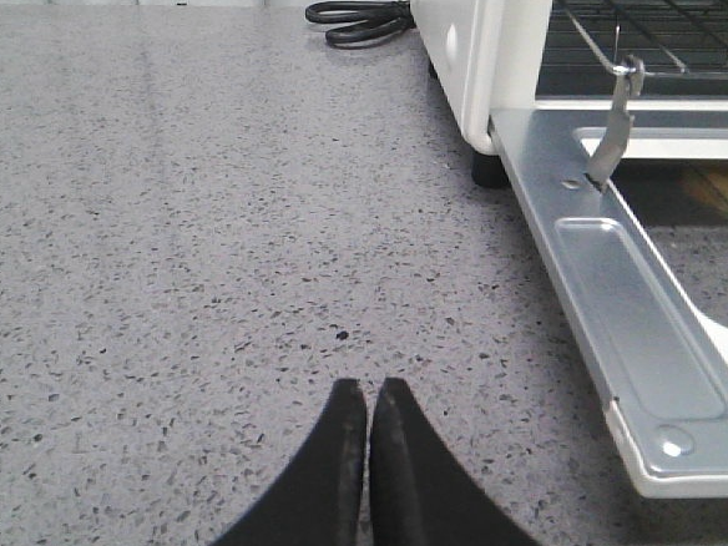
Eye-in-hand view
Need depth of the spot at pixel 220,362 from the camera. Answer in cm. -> about 19.1 centimetres
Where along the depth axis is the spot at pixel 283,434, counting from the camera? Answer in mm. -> about 170 millimetres
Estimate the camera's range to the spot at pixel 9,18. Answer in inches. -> about 19.6 inches
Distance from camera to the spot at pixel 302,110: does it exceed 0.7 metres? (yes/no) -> no
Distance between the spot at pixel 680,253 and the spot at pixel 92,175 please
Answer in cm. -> about 25.5 centimetres
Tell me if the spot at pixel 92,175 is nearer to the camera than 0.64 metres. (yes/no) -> yes
